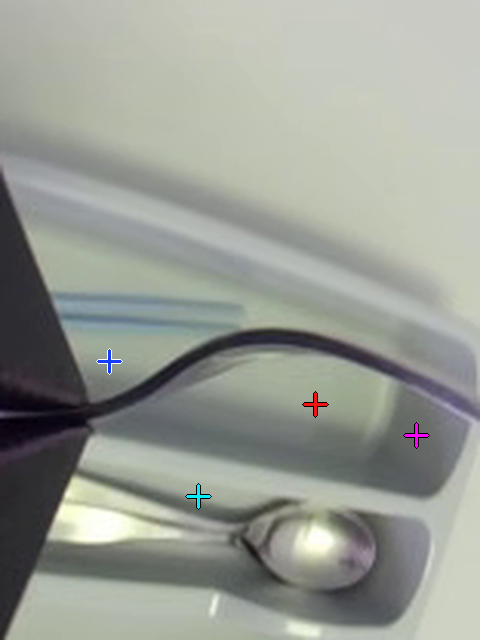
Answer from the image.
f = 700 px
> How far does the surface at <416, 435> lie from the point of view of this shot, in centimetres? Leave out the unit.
34.4
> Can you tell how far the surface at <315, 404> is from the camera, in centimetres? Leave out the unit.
34.0
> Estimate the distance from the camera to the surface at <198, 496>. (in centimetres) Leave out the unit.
30.9
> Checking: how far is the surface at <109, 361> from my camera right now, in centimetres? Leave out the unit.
28.7
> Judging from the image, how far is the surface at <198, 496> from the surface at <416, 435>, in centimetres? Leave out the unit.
11.7
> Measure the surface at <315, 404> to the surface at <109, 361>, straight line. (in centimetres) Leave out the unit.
10.9
